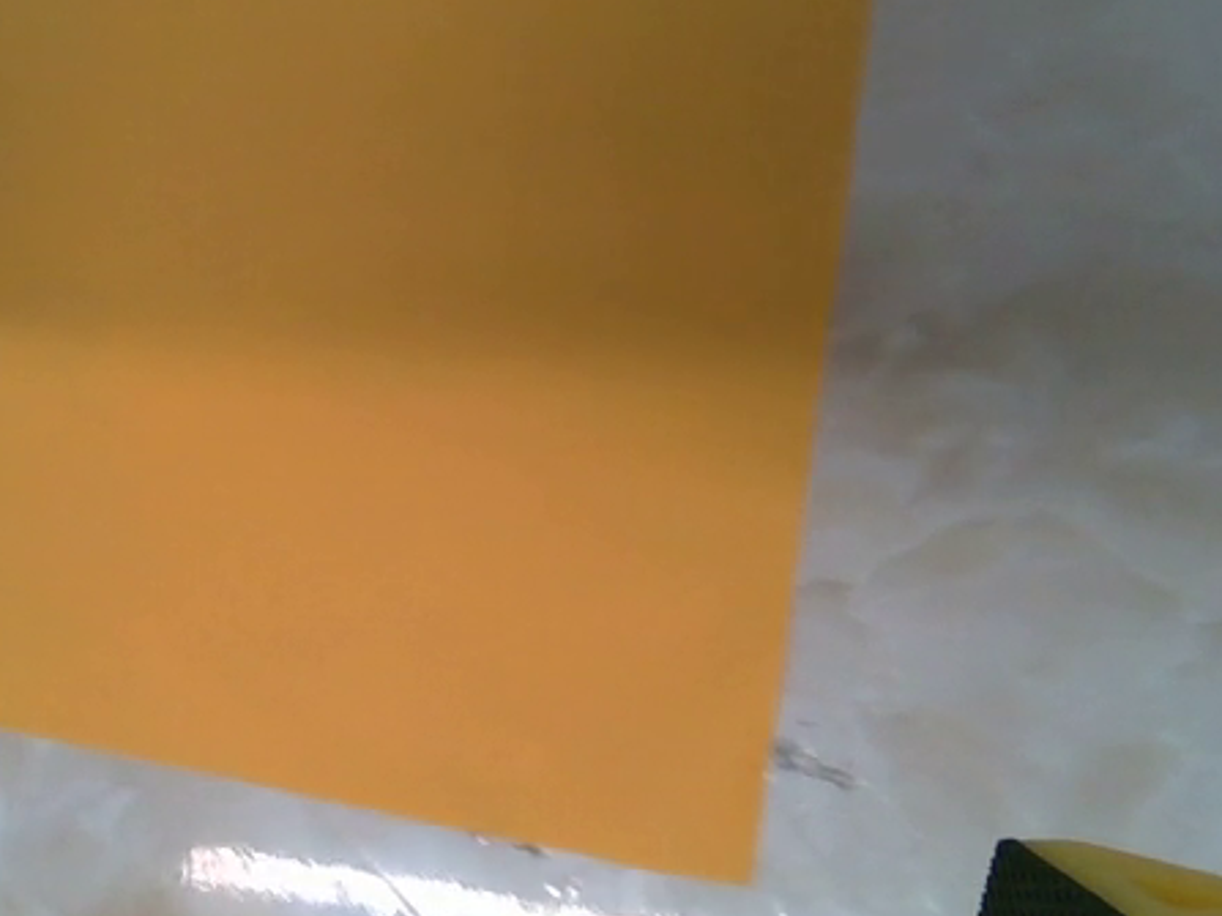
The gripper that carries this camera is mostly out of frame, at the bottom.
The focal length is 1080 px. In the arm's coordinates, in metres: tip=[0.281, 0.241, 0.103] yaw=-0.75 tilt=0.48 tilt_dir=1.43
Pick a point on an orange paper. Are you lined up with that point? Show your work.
Orange paper: at (343, 195)
Where the gripper would land: (621, 659)
Error right in the picture ≈ -0.049 m
Error up in the picture ≈ 0.080 m
Picture right, in the arm's axes = (cos(yaw), sin(yaw)) = (cos(-0.75), sin(-0.75)) = (0.732, -0.682)
Picture up, in the arm's axes = (-sin(yaw), cos(yaw)) = (0.682, 0.732)
Move = error right × picture right + error up × picture up = -0.049 × (0.732, -0.682) + 0.080 × (0.682, 0.732) = (0.019, 0.092) m
Target = tip + move = (0.281, 0.241) + (0.019, 0.092) = (0.300, 0.333) m
Distance to move = √(0.019² + 0.092²) = 0.094 m
Lined up (within 0.02 m)? 0.094 ≥ 0.02, so no
